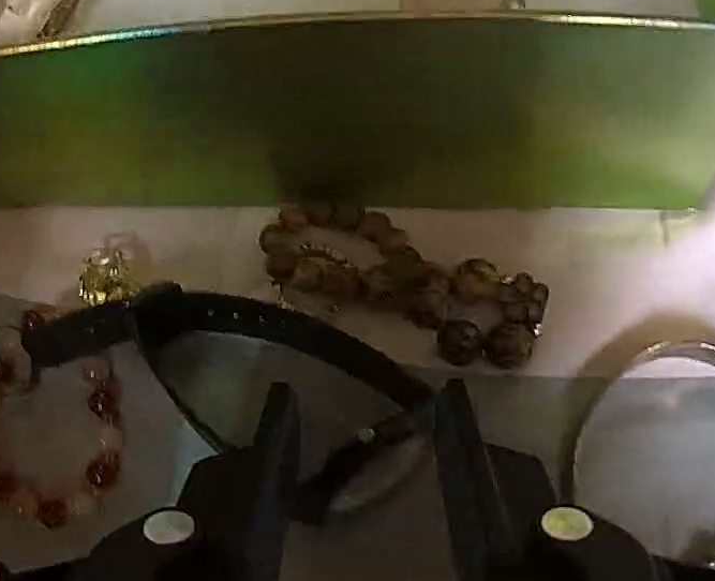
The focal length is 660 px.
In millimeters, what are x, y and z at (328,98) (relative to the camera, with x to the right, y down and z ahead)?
(-6, -41, 138)

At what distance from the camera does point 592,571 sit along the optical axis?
0.069 metres

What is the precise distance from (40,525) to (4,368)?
0.049 metres

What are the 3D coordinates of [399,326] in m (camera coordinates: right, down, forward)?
(0.011, 0.009, 0.169)

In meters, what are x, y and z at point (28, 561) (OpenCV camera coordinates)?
(-0.090, 0.076, 0.155)

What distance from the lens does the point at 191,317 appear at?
16.9 cm

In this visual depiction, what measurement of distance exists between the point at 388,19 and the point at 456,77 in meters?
0.021

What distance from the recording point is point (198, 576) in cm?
7.5

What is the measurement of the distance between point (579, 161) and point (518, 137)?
0.019m

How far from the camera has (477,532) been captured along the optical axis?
0.268ft

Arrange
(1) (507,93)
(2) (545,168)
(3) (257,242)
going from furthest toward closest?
(3) (257,242)
(2) (545,168)
(1) (507,93)

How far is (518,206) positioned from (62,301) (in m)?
0.135

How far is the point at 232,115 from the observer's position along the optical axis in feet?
0.480

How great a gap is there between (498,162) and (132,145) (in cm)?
9.3

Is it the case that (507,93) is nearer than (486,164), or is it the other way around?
(507,93)

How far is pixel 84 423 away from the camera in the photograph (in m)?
0.169

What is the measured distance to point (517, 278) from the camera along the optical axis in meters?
0.165

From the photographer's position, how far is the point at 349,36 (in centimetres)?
11.9

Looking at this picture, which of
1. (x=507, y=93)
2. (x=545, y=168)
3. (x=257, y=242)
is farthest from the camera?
(x=257, y=242)

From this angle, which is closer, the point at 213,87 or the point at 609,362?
the point at 213,87

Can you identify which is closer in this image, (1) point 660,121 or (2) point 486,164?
(1) point 660,121

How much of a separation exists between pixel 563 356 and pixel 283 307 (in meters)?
0.074

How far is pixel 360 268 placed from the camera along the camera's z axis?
17.3 cm
